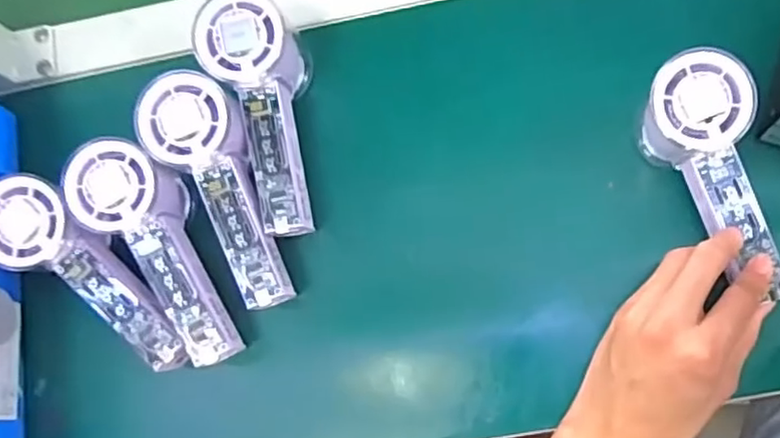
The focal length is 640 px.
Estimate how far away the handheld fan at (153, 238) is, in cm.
40.2
